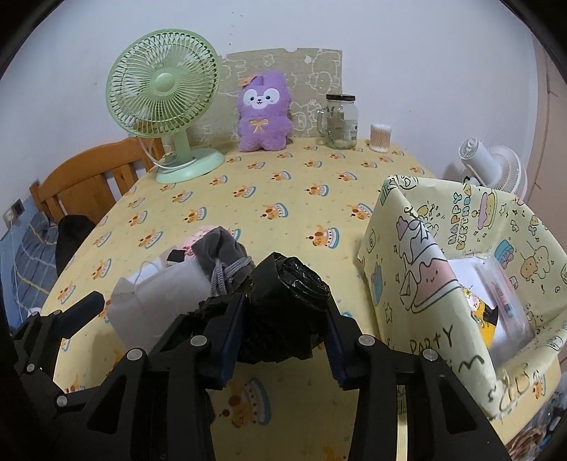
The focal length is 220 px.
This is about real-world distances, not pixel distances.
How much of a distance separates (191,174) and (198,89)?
181 mm

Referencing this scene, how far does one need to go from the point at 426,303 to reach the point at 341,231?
177 millimetres

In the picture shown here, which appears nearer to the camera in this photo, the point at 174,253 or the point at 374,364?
the point at 374,364

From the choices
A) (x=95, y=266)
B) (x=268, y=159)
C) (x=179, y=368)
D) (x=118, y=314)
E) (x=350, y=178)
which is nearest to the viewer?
(x=179, y=368)

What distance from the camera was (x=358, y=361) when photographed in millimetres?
69

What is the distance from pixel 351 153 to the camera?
1.547 ft

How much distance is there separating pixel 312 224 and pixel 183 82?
329 millimetres

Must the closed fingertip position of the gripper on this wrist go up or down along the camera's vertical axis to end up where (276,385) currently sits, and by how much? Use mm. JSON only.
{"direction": "down", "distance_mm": 64}

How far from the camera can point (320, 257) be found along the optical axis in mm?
226

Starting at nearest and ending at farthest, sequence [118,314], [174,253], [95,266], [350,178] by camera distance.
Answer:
[118,314], [174,253], [95,266], [350,178]

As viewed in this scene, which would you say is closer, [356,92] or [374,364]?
[374,364]

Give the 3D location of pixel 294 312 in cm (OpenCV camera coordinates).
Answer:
(0.6, 3.1, 9.7)

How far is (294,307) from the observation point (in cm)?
9.6

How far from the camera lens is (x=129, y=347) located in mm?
120

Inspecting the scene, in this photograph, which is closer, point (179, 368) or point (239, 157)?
point (179, 368)

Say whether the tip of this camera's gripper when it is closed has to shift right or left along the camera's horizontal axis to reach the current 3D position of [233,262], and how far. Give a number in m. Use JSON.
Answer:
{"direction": "left", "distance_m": 0.041}

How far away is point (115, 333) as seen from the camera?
159 millimetres

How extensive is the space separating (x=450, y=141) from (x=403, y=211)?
77.8 centimetres

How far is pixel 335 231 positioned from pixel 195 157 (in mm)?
385

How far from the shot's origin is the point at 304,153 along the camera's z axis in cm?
47.4

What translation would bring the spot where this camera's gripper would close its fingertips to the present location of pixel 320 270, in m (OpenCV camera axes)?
(0.037, -0.011, 0.083)

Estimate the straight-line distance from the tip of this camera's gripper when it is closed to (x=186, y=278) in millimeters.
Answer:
77

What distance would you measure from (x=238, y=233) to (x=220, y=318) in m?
0.178

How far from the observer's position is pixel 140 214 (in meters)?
0.325

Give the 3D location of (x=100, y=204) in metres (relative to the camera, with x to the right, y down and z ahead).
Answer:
(-0.754, -0.167, 0.667)

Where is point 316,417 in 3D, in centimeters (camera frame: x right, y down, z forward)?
(2.4, 11.6, 11.2)

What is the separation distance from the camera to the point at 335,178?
0.367 metres
